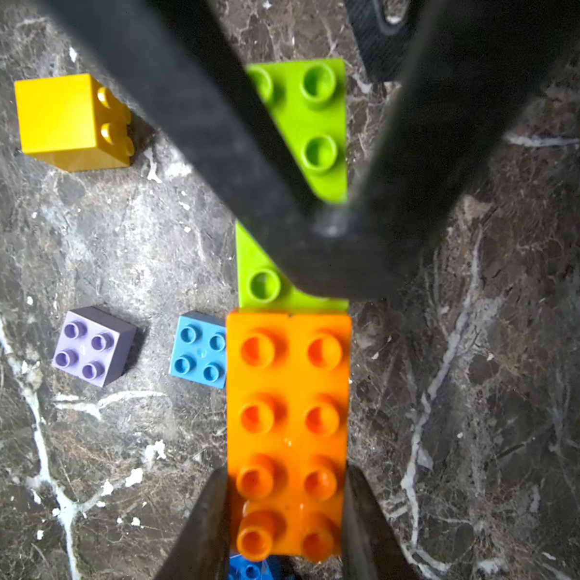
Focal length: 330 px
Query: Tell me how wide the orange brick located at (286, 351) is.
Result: 3.1 cm, roughly.
